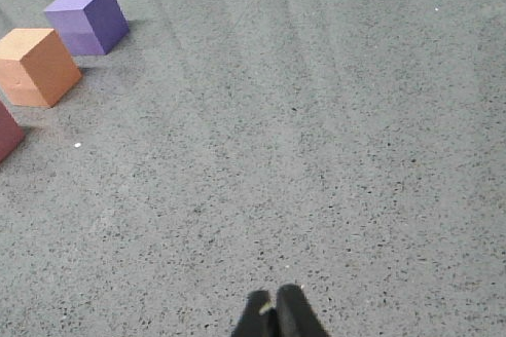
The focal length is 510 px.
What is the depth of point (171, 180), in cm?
42.5
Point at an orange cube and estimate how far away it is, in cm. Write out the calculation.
Pixel: (31, 64)
Edges: (8, 33), (57, 100)
Span in pixels = sqrt((57 - 8)^2 + (100 - 33)^2) = 83 px
Actual span ≈ 8.8 cm
Depth = focal length * actual span / span in pixels = 510 * 8.8 / 83 = 54.1 cm
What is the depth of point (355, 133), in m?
0.416
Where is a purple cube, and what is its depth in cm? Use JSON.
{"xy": [87, 20], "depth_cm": 58.3}
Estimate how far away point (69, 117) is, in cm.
52.8
